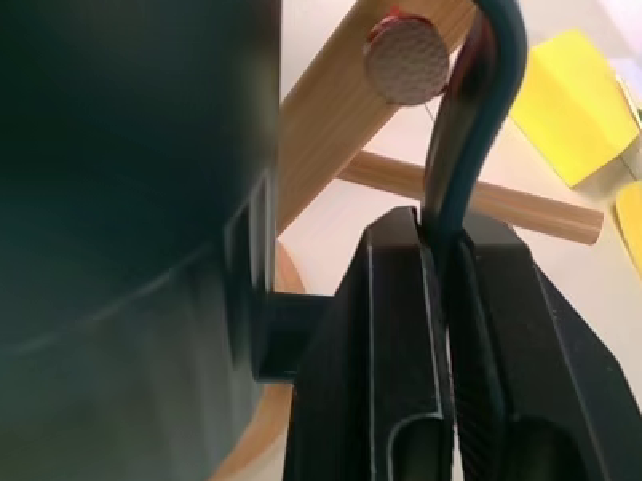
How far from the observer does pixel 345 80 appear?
0.128 metres

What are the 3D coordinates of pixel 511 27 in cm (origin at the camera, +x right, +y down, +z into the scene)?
(2.1, -2.3, 6.5)

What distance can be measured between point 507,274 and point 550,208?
0.283ft

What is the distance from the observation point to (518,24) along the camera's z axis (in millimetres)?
66

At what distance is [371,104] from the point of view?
130 millimetres

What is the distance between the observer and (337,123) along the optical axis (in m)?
0.136

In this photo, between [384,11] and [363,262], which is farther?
[384,11]

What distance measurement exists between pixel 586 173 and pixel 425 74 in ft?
1.060

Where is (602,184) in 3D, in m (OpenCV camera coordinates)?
(0.194, -0.038, 0.419)

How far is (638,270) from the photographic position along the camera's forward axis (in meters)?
0.397

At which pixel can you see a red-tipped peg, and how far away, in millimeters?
(404, 58), 113 millimeters

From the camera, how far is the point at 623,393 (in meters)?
0.064

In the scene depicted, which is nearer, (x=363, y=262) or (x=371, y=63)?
(x=363, y=262)

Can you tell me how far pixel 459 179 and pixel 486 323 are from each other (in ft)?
0.062

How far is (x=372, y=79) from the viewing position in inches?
4.63

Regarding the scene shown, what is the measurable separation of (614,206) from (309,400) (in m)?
0.405

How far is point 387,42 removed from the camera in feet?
0.366
